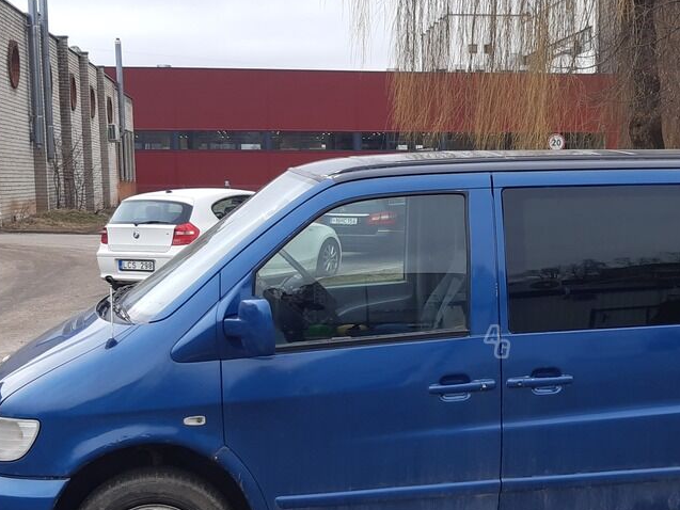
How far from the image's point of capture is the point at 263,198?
533 centimetres

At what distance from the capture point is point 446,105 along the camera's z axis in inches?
603

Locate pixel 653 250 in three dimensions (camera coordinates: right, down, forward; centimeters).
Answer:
(135, -3, 494)

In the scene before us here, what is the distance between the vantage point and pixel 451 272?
15.9ft

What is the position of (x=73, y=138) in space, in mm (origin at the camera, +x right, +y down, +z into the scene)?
(-9295, -4060, 43308)

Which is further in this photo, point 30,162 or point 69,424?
point 30,162

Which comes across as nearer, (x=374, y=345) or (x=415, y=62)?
(x=374, y=345)

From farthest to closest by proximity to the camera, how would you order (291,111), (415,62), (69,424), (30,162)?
1. (291,111)
2. (30,162)
3. (415,62)
4. (69,424)

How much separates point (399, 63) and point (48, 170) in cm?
2611

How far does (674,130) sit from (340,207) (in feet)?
42.3

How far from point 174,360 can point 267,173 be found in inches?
1952

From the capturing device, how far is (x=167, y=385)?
467 centimetres

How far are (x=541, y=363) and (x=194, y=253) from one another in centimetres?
166

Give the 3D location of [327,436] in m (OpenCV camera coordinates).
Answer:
(-0.05, 0.73, 4.69)

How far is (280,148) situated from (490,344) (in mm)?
49700

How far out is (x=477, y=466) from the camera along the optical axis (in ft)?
15.6

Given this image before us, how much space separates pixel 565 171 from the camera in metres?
5.01

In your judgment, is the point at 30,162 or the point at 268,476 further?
the point at 30,162

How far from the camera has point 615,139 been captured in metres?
15.8

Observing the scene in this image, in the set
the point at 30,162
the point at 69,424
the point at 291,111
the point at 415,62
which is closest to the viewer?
the point at 69,424

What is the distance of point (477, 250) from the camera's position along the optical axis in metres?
4.85

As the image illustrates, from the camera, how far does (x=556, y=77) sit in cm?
1478

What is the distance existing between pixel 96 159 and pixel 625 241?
151 feet
